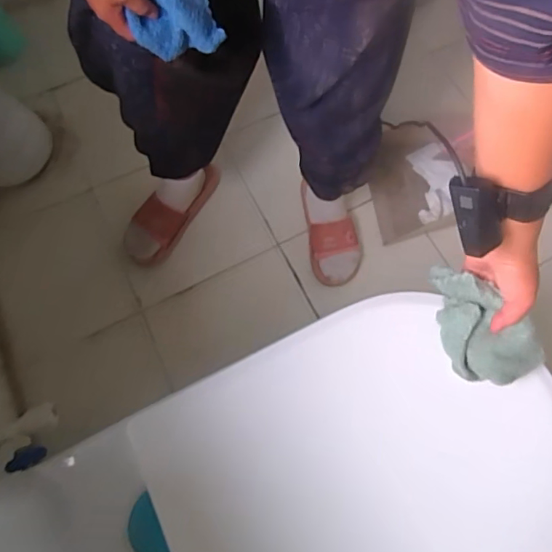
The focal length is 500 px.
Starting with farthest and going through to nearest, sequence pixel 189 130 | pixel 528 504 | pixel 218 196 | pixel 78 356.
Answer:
pixel 218 196 > pixel 78 356 > pixel 189 130 > pixel 528 504

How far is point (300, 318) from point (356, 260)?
0.163 metres

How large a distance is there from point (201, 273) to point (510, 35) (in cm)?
88.1

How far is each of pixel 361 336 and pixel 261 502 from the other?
0.200 m

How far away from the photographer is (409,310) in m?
0.606

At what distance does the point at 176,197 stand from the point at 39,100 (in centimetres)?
45.0

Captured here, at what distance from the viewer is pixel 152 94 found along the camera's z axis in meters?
0.693

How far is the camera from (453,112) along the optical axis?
1177 mm

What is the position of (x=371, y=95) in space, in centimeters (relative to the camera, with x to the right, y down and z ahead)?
(13.6, -25.8, 67.7)

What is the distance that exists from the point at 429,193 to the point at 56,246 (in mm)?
815

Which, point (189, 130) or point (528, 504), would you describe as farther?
point (189, 130)

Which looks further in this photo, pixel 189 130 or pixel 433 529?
pixel 189 130

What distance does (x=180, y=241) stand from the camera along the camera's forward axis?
1106mm

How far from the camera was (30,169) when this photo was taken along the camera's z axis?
1.146 meters

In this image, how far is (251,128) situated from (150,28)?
61.0 cm

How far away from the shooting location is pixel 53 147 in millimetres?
1170

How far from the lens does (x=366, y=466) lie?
1.897 ft

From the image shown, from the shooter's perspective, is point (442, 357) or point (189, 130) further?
point (189, 130)

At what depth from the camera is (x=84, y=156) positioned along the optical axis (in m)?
1.143

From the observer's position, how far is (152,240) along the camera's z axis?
1.053 meters

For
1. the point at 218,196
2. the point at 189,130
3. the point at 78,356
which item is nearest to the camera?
the point at 189,130

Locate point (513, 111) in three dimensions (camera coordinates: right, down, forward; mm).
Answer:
(178, -123, 349)

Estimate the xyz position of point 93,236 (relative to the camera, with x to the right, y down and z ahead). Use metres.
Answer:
(-0.384, -0.094, 1.109)
